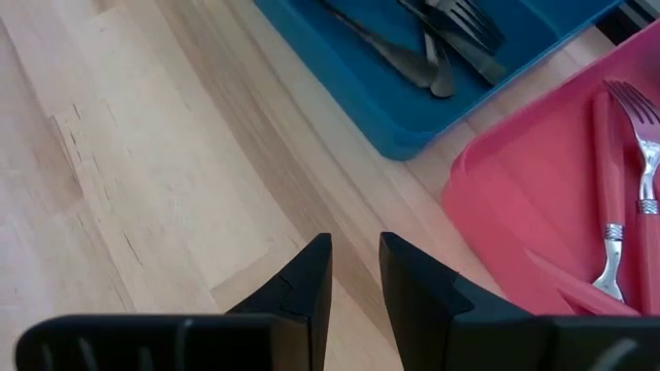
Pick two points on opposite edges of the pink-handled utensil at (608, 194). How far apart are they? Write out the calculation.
True size ~ 13.3 cm
Opposite edges: (608, 95), (608, 294)
Size in the image = 294 - 95 = 199 px
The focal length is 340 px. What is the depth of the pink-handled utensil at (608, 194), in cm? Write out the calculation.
Depth = focal length * true size / size in the image = 340 * 13.3 / 199 = 22.7 cm
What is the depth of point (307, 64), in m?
0.25
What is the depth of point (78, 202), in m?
0.23
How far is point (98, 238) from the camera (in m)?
0.22
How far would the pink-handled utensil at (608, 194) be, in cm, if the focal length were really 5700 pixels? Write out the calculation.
Depth = focal length * true size / size in the image = 5700 * 13.3 / 199 = 381.0 cm
